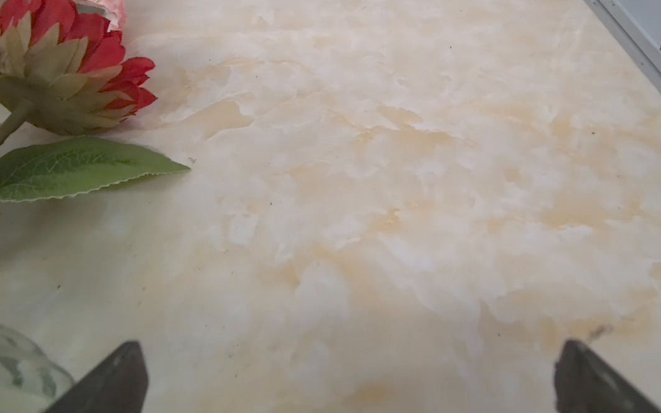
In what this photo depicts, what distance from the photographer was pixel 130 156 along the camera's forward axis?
0.23 metres

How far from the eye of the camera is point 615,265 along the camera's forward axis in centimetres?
19.8

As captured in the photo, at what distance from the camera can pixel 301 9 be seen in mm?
326

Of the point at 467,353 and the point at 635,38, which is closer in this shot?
the point at 467,353

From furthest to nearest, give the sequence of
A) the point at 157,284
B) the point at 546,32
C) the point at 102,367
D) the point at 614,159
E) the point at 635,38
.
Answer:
the point at 635,38 > the point at 546,32 > the point at 614,159 > the point at 157,284 > the point at 102,367

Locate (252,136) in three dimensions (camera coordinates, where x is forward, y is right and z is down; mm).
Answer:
(250, -47, -41)

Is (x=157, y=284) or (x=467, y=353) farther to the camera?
(x=157, y=284)

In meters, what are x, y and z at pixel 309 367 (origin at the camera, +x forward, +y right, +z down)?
(0.180, -0.008, 0.058)

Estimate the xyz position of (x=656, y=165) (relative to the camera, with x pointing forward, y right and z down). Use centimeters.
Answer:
(22.9, 18.6, -2.2)

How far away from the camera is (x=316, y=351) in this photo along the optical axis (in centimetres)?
18.3

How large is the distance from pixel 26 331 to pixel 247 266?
0.09 metres

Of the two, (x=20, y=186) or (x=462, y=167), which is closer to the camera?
(x=20, y=186)

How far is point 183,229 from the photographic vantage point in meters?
0.22

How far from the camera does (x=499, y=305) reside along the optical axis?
191 millimetres

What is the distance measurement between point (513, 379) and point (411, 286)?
0.169 feet

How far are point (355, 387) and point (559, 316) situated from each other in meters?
0.09

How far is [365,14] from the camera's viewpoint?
32.0 cm

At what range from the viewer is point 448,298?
0.19 metres

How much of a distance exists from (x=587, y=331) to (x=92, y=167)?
234mm

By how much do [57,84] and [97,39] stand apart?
0.03 m

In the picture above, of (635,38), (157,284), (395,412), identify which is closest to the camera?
(395,412)

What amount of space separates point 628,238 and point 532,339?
0.08m

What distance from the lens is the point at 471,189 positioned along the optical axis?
0.23m
